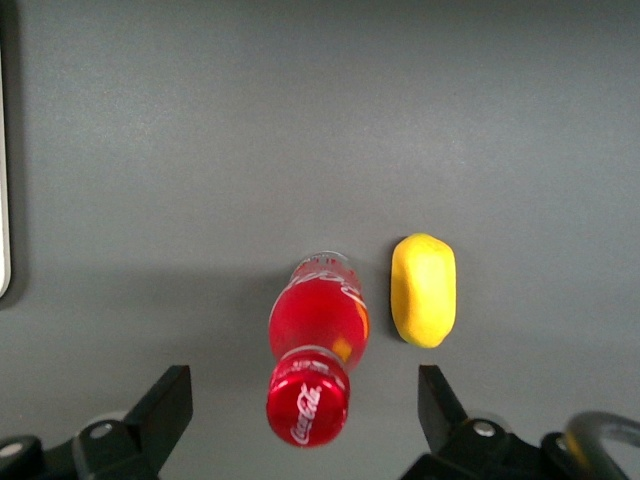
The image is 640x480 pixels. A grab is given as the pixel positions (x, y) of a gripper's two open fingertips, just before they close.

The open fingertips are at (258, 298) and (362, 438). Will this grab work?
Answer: Yes

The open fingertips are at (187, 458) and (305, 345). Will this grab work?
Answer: No

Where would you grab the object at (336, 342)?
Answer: [[252, 344], [377, 360]]

